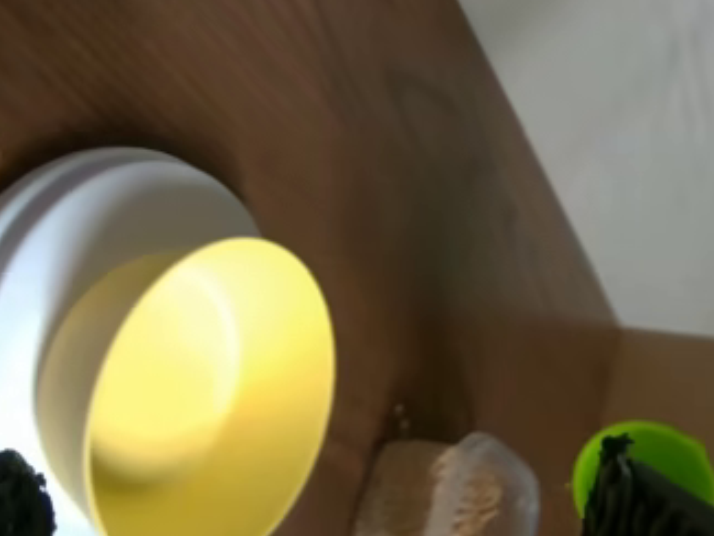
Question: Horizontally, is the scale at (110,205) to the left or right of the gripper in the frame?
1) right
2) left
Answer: 2

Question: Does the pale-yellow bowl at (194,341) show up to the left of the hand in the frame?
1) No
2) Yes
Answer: 2

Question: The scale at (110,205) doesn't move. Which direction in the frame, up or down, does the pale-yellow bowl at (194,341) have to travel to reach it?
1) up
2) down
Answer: 1

